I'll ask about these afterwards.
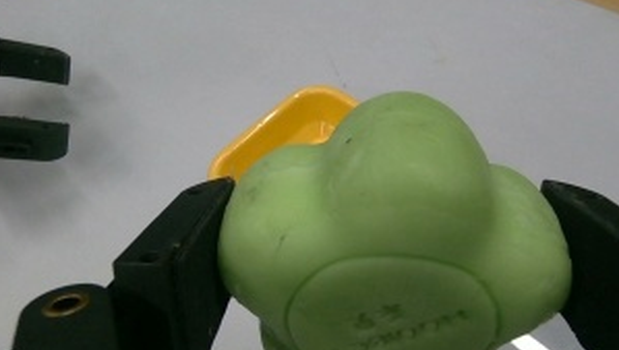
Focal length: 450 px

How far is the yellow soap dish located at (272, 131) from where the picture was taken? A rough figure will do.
Roughly 255 mm.
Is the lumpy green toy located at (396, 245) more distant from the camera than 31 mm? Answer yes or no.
Yes.
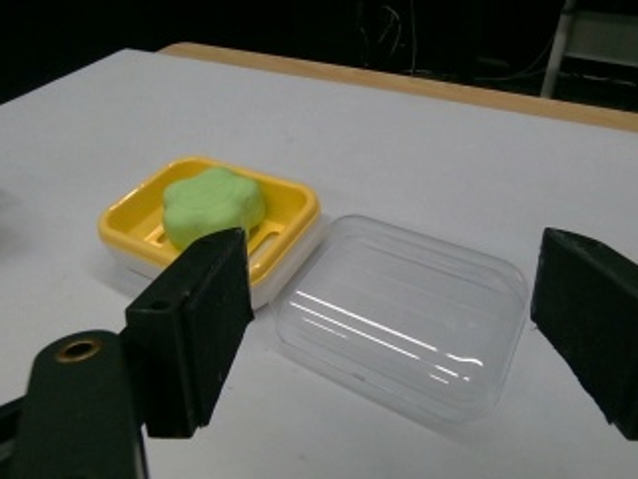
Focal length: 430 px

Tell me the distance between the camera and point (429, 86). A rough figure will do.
Roughly 487 mm.
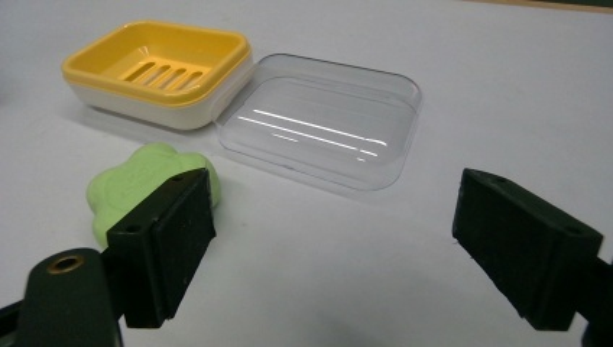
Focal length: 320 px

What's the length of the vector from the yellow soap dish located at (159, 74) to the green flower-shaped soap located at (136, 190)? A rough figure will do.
Roughly 164 mm.
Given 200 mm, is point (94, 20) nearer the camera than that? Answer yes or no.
No.
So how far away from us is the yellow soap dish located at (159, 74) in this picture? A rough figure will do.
Roughly 276 mm.
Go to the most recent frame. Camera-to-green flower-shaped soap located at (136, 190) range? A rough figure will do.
Roughly 150 mm.
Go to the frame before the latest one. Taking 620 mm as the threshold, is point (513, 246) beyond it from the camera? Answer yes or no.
No.
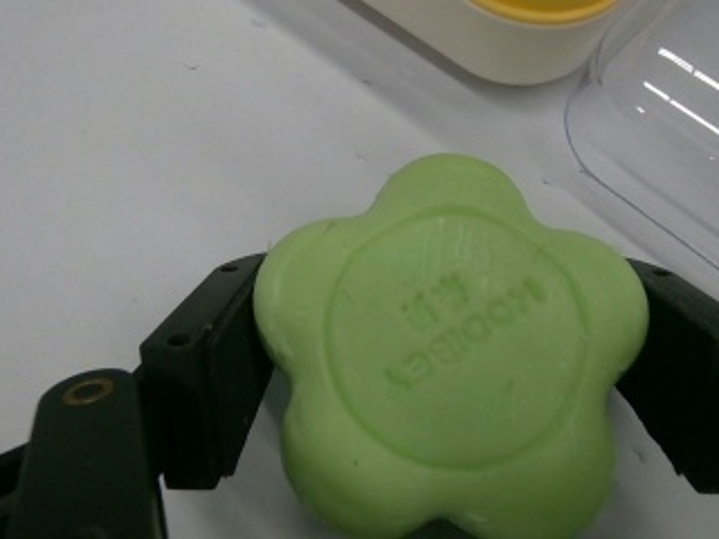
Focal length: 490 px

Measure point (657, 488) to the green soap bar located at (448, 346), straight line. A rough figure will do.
Roughly 67 mm.
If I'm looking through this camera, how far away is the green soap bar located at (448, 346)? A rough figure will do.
Roughly 62 mm.
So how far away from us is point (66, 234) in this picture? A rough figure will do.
Roughly 119 mm.
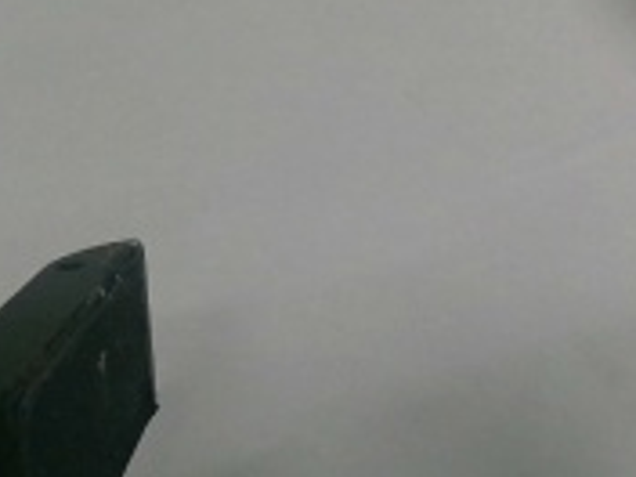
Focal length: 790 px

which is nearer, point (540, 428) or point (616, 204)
Point (540, 428).
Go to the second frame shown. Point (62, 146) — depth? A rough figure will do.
Roughly 445 mm.
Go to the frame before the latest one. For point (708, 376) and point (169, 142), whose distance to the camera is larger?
Point (169, 142).
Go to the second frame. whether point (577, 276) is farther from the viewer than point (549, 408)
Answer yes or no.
No.
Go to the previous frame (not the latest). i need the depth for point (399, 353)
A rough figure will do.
Roughly 62 mm.
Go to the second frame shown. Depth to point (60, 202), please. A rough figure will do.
Roughly 375 mm.
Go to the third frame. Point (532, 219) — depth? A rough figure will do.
Roughly 69 mm.
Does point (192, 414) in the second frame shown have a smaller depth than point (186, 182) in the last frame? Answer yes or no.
Yes.
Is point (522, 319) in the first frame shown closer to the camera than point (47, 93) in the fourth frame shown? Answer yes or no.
Yes.
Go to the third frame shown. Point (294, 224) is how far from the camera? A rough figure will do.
Roughly 174 mm.
